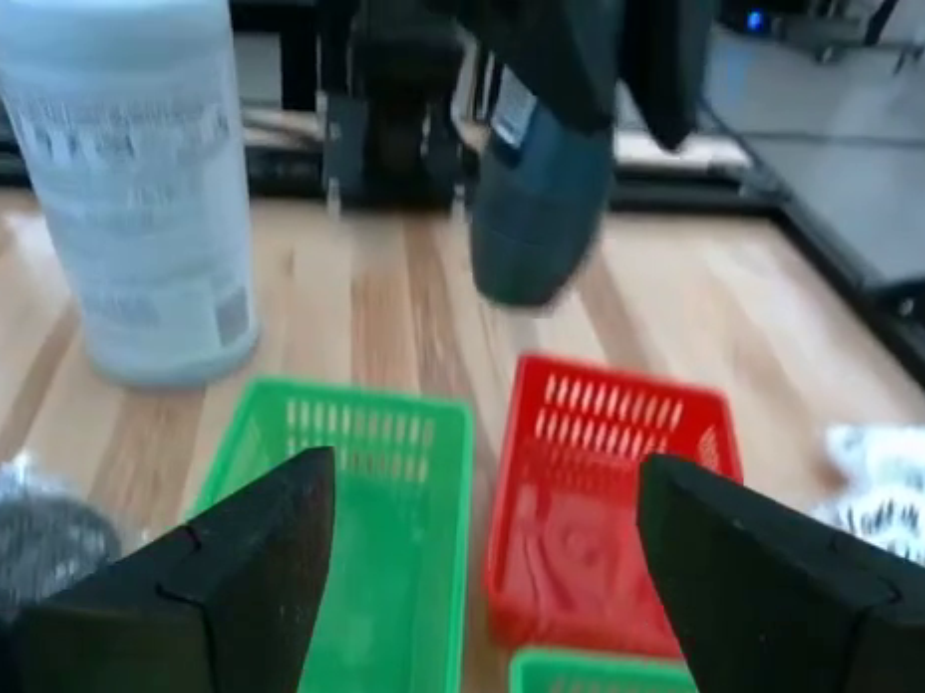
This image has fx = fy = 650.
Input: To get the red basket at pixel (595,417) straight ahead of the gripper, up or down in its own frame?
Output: down
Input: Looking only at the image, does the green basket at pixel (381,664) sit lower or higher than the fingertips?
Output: lower
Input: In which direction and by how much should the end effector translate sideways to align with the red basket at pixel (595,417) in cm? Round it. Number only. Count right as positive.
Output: 9
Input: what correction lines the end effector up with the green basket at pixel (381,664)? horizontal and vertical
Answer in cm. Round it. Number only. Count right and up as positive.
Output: -3, -17
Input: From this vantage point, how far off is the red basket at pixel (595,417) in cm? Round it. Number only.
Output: 37
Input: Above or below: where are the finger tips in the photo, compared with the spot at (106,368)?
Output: below
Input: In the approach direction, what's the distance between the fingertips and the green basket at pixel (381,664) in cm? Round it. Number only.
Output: 12
